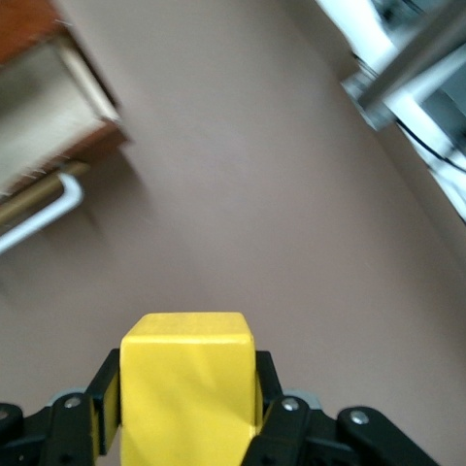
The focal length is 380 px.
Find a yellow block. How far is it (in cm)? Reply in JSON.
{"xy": [188, 368], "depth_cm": 13.3}
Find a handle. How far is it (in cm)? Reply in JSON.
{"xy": [72, 196], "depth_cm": 41.5}
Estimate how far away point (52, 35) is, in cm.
36.6
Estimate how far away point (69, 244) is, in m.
0.562
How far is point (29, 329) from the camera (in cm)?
55.4
